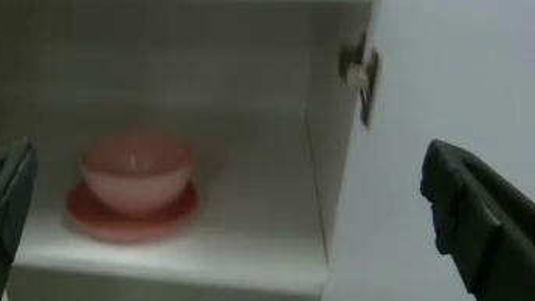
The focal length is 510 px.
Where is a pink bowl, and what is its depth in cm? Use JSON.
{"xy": [135, 162], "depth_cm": 66.8}
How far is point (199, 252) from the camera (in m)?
0.565
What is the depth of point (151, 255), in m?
0.563
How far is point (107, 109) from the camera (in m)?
0.860
